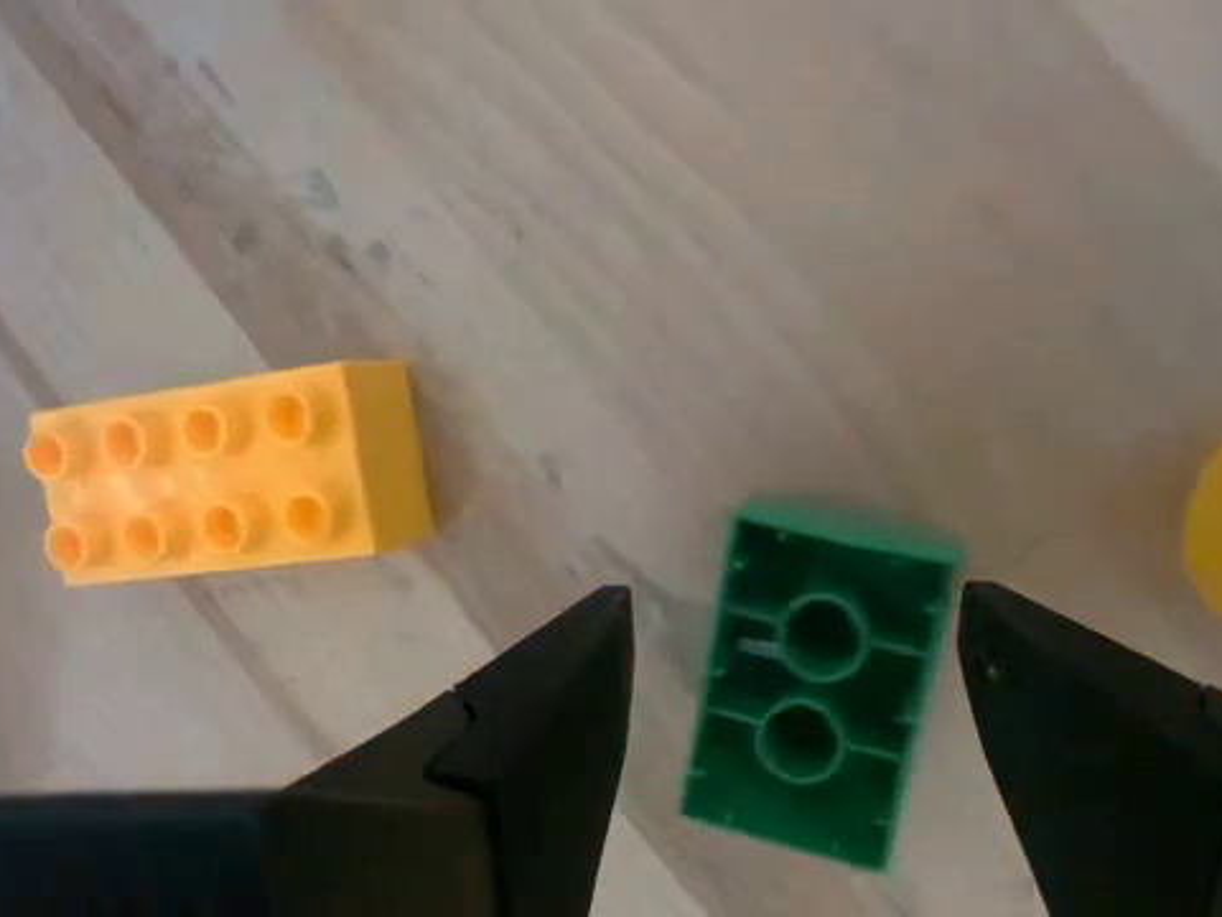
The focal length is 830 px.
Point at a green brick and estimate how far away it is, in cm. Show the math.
Pixel: (815, 686)
Opposite edges: (787, 847), (850, 524)
Size in pixels = √((850 − 787)² + (847 − 524)²) = 329 px
Physical size ≈ 4.6 cm
Depth = focal length × physical size ÷ size in pixels = 830 × 4.6 ÷ 329 = 11.6 cm
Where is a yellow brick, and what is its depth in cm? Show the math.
Pixel: (230, 469)
Opposite edges: (46, 508), (420, 448)
Size in pixels = √((420 − 46)² + (508 − 448)²) = 379 px
Physical size ≈ 6.5 cm
Depth = focal length × physical size ÷ size in pixels = 830 × 6.5 ÷ 379 = 14.2 cm
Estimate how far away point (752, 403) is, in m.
0.133
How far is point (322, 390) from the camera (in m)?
0.127
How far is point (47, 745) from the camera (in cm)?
17.2
